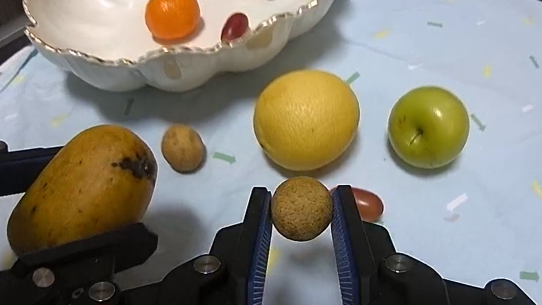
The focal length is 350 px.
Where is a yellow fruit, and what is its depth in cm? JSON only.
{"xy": [306, 114], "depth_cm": 17.4}
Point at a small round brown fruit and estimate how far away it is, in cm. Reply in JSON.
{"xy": [182, 145], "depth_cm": 19.2}
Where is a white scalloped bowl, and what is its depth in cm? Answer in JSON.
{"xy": [87, 24], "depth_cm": 28.4}
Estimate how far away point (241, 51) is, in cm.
20.2
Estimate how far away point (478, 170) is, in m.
0.196
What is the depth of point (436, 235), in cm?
17.0
